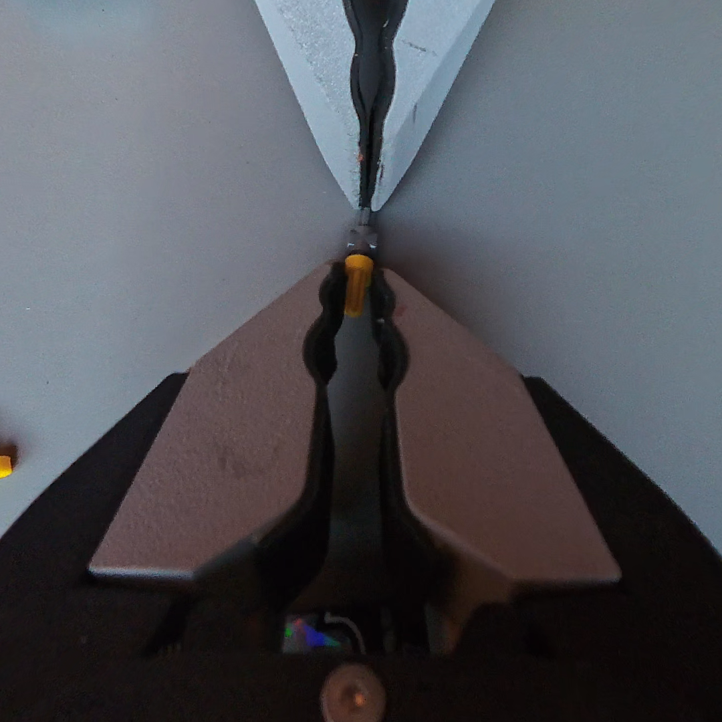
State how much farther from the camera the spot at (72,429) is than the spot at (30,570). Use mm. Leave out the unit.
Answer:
74
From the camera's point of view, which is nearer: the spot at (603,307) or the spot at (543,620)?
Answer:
spot at (543,620)
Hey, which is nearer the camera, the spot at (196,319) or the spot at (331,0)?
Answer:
spot at (331,0)
